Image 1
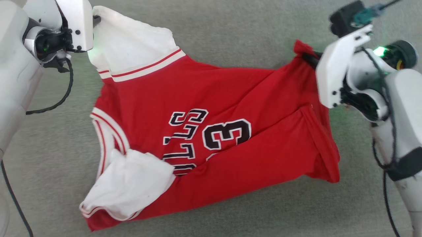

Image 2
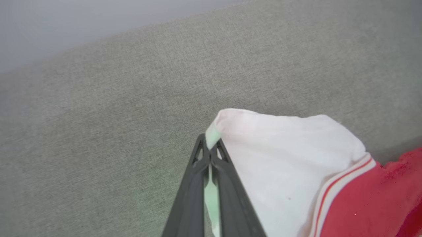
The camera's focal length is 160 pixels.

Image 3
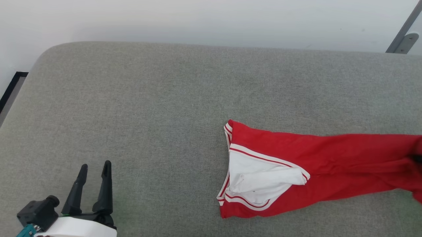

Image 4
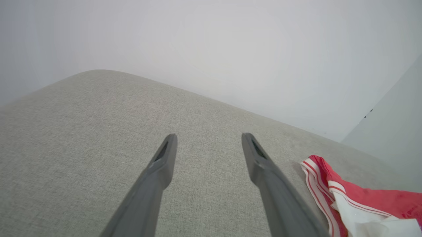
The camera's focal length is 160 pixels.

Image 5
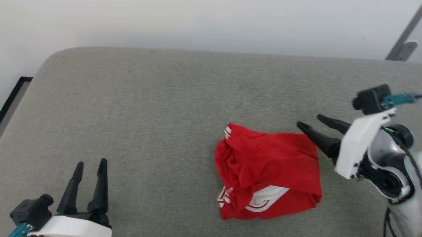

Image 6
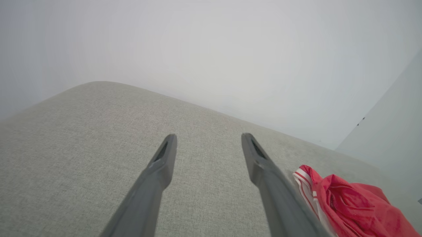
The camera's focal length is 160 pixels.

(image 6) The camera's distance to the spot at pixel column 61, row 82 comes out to 637 mm.
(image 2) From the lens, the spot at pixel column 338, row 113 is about 199 mm away.
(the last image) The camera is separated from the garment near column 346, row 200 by 217 mm.
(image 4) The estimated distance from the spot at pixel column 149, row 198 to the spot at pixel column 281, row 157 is 305 mm.
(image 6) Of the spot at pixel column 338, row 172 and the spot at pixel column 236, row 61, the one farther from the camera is the spot at pixel column 236, row 61.
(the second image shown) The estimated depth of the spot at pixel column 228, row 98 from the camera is 194 mm.
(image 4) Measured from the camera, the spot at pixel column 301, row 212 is 55 mm away.
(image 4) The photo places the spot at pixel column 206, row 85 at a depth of 635 mm.
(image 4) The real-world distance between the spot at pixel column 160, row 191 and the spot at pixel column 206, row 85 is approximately 577 mm.
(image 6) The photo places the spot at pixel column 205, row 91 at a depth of 645 mm.
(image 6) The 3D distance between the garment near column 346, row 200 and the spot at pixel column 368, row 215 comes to 29 mm.
